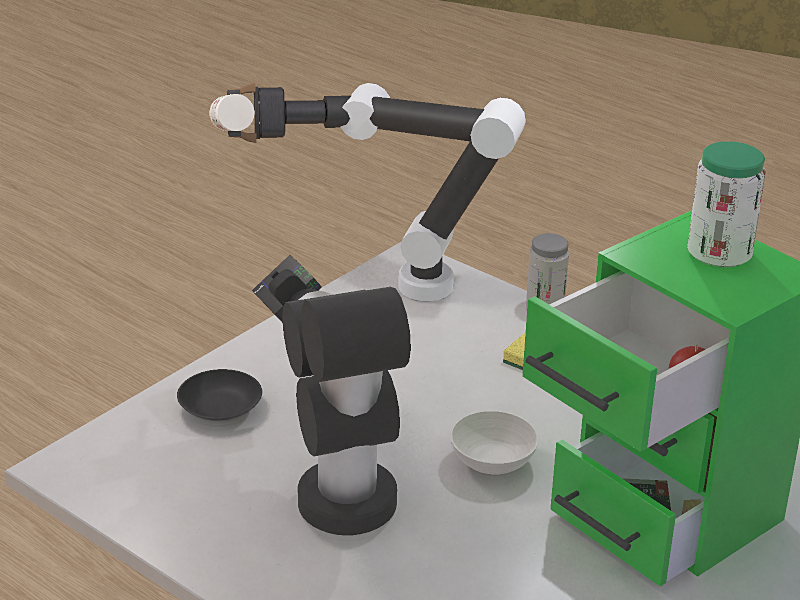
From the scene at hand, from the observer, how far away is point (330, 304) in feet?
6.618

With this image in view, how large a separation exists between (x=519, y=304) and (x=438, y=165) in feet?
7.282

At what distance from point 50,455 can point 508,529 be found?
0.687 metres

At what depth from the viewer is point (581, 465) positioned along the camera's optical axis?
2146 mm

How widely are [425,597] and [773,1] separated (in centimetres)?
399.7

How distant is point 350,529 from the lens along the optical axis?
2.184 metres

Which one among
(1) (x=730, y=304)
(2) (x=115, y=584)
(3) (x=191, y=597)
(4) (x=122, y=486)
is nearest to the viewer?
(1) (x=730, y=304)

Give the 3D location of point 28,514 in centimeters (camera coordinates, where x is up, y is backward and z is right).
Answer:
(-46.8, -344.5, -81.1)

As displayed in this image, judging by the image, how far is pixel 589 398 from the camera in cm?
190.7

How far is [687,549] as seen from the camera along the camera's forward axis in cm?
211.4

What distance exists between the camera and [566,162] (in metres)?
4.925

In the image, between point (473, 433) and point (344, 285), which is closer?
point (473, 433)

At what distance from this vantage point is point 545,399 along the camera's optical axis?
247.8 cm

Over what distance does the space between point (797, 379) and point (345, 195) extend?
2750mm

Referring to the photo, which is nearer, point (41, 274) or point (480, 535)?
point (480, 535)

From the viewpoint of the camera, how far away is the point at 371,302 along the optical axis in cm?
202.3

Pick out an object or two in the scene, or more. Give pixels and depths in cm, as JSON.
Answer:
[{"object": "jar", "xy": [548, 268], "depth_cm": 261.3}]

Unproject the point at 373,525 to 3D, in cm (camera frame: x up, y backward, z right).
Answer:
(-31.4, -219.4, -3.7)
